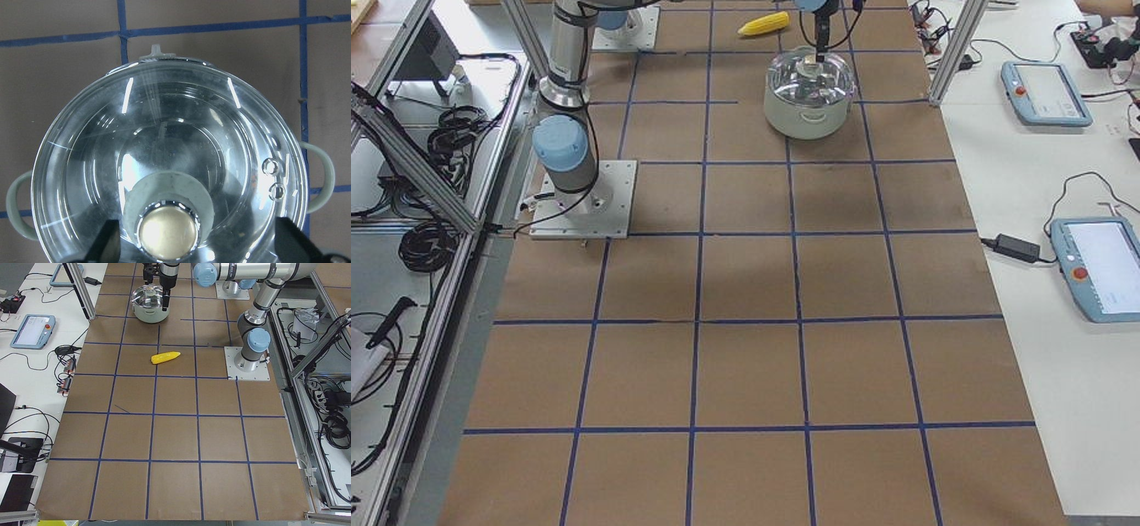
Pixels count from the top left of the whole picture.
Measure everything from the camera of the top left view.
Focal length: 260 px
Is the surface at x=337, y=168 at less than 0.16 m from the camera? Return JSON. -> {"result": false}
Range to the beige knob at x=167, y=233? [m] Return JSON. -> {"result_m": 0.16}
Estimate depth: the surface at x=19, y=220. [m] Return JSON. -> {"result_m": 0.24}
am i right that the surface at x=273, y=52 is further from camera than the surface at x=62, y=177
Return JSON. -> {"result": true}
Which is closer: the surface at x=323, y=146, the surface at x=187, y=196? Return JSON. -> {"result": "surface at x=187, y=196"}
